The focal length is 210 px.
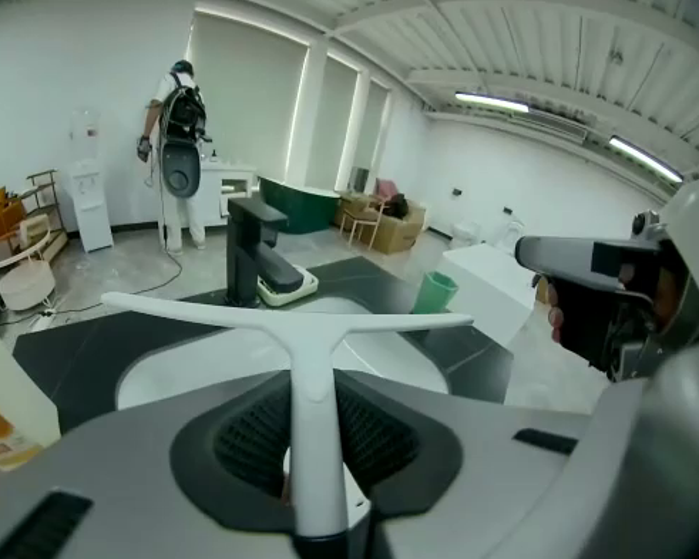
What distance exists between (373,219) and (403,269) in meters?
0.851

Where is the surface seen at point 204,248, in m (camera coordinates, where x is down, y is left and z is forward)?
(-0.331, 1.574, 2.011)

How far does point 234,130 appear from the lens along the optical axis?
223.0cm

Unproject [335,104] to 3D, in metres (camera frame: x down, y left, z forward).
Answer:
(-2.998, 0.143, 3.060)

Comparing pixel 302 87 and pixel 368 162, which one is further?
pixel 368 162

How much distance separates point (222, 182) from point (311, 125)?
1.901 meters

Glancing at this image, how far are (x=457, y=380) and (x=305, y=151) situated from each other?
12.166 feet

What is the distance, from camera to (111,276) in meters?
1.217

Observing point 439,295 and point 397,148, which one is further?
point 397,148

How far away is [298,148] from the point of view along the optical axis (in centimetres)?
303.5

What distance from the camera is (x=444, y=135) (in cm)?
476.4

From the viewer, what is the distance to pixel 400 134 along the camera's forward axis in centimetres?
437.9

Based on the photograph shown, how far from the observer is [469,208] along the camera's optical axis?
492.2cm

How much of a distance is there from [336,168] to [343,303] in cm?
400.7

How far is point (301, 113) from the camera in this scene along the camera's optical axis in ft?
8.953

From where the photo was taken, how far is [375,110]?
12.124 ft

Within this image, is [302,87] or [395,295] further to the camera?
[302,87]
